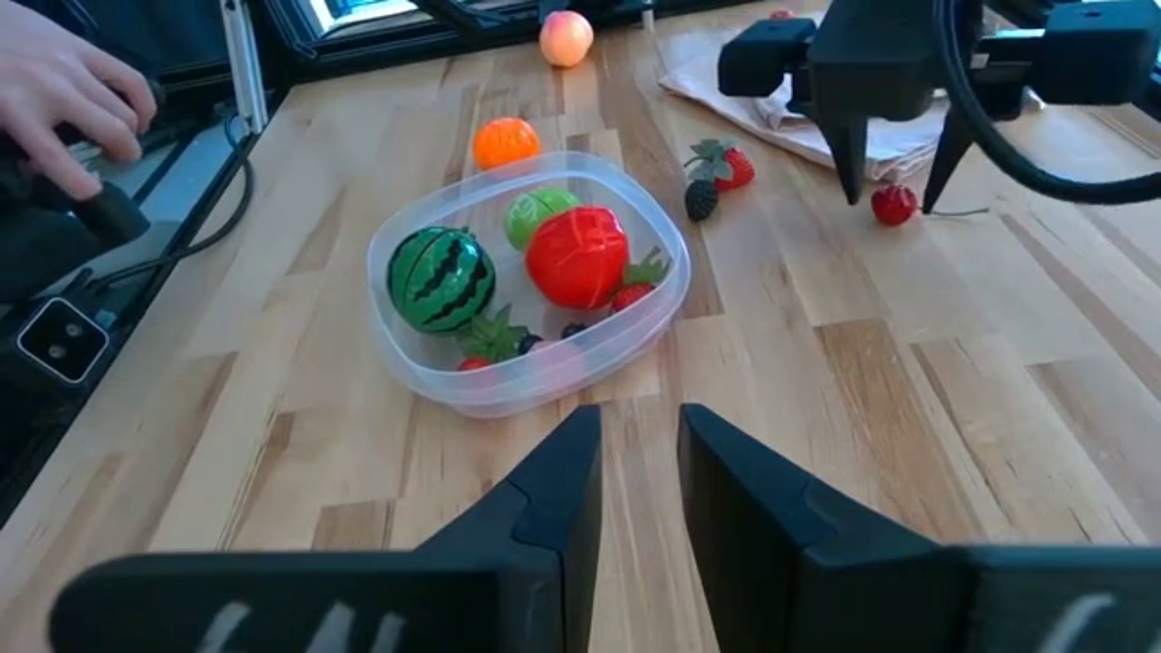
- If the strawberry at (722, 169) were slid straight toward the striped melon, would it move left or right across the image?
a. left b. right
- a
- If you cut the photo vertically between the strawberry at (722, 169) and the striped melon, would the striped melon be on the right-hand piece?
a. yes b. no
- b
